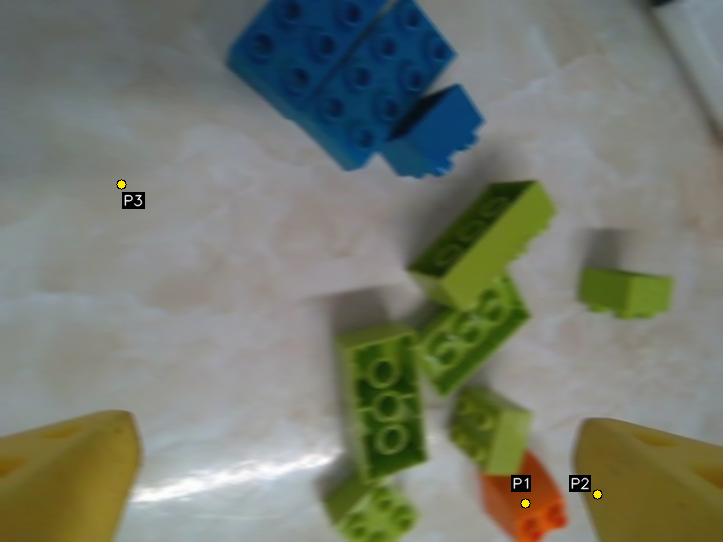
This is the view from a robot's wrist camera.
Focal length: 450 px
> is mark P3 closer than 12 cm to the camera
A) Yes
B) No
B
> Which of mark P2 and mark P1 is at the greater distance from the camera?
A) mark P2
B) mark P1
B
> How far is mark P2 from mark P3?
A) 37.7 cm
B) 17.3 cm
B
